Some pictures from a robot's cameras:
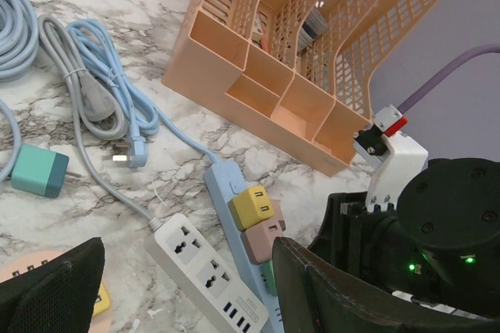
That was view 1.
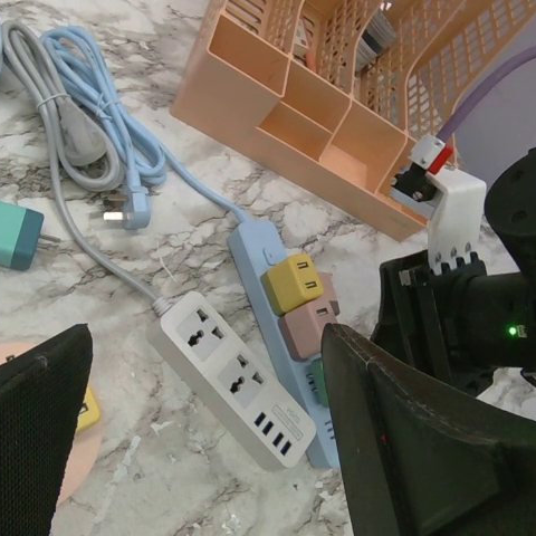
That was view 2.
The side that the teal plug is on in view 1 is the left.
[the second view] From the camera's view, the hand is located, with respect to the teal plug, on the right.
